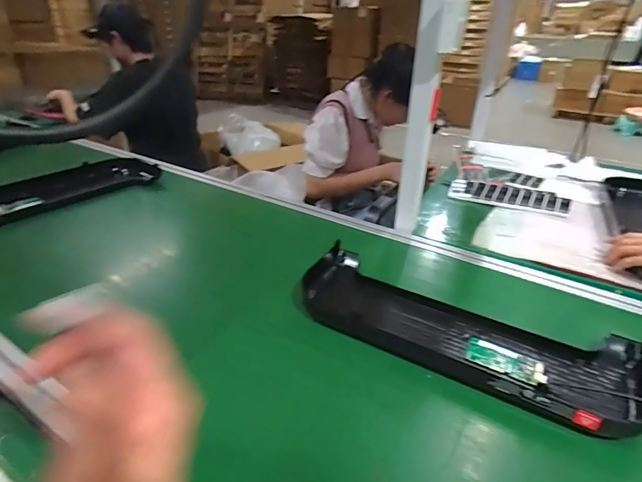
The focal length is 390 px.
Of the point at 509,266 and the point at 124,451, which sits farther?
the point at 509,266

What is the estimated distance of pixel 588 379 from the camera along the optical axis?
531 mm

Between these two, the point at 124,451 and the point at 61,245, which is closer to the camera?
the point at 124,451

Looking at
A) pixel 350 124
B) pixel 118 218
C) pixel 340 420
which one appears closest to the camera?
pixel 340 420

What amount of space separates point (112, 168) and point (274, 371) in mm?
824

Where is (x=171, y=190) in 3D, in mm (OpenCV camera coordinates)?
(-431, -146, 1127)

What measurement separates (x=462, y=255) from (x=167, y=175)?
2.651 feet

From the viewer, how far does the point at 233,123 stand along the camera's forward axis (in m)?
2.432

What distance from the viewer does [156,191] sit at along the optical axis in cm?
113.6

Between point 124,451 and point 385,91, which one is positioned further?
point 385,91

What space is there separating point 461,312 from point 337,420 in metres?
0.318

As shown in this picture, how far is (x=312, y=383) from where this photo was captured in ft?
2.483

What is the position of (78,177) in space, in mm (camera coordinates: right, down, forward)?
(-652, -170, 1041)

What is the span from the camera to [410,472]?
761 millimetres

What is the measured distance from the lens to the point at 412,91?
0.749 metres

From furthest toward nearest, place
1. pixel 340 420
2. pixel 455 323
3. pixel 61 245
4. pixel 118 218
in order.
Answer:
pixel 118 218 > pixel 61 245 > pixel 340 420 > pixel 455 323

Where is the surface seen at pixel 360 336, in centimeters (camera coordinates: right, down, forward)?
(6.0, 14.5, 60.1)

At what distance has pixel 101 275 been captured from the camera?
1.202 metres

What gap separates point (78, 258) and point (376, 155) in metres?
1.023

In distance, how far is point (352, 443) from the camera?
0.753 m

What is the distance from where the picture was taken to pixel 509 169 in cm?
121.9

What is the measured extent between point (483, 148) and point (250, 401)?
1.147 metres

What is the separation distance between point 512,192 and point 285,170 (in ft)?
3.349
